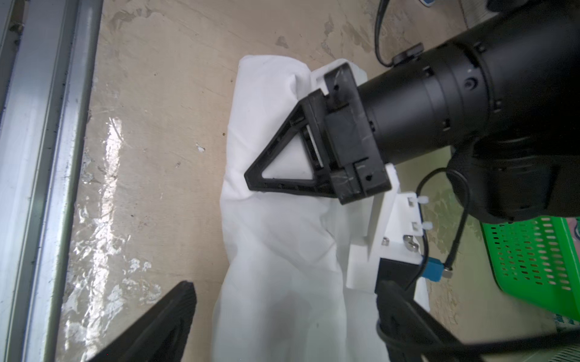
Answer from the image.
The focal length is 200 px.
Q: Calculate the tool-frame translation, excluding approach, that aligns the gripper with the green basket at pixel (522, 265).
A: 34.4 centimeters to the right, then 15.1 centimeters down
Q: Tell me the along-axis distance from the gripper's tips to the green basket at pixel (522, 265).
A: approx. 15.4 centimeters
